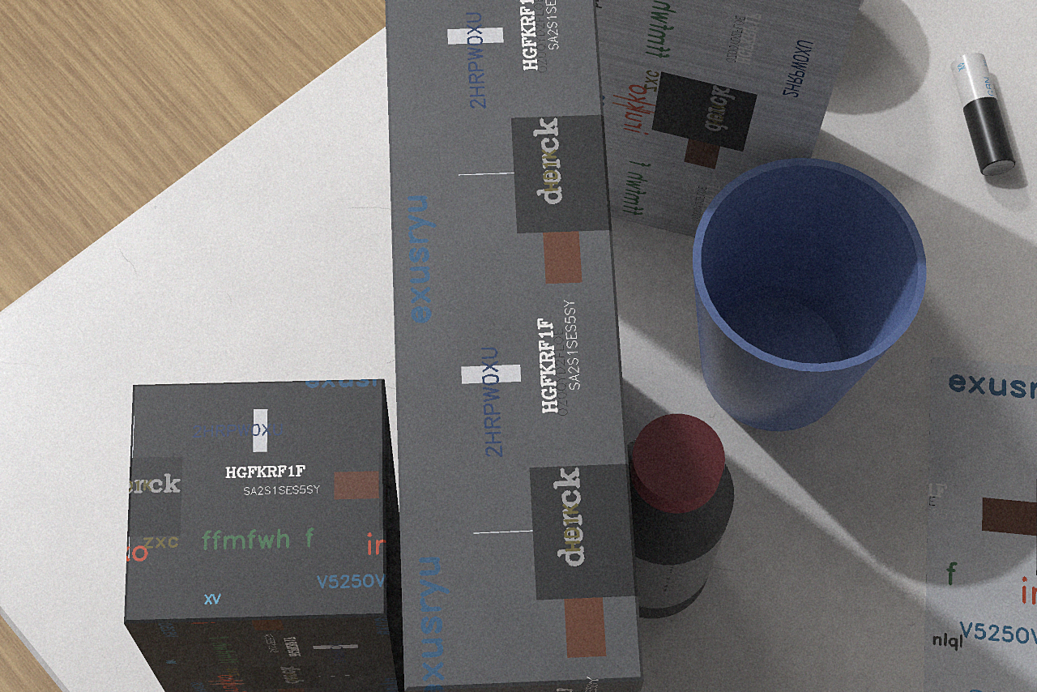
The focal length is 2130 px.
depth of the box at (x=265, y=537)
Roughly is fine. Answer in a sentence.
The distance between the camera and the box at (x=265, y=537) comes out to 59 cm.
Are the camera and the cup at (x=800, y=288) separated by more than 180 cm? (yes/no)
No.
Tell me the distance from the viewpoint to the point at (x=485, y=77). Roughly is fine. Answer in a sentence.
Relative to the camera, the point at (x=485, y=77) sits at a depth of 56 cm.
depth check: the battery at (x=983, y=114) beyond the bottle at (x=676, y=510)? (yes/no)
Yes.
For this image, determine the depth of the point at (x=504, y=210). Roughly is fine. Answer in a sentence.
Judging by eye, the point at (x=504, y=210) is 54 cm from the camera.
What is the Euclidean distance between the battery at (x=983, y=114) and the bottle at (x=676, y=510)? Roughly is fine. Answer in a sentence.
As the crow flies, the battery at (x=983, y=114) to the bottle at (x=676, y=510) is 26 cm.
